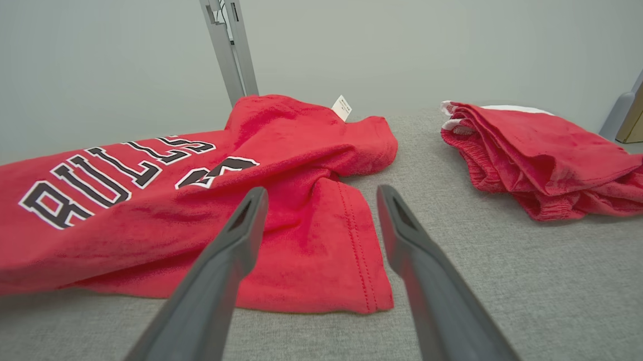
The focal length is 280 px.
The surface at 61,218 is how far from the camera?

18.0 cm

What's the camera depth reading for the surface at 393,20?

58.0 cm

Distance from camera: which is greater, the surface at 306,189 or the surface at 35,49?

the surface at 35,49

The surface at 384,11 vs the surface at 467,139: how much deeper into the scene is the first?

30.0 cm

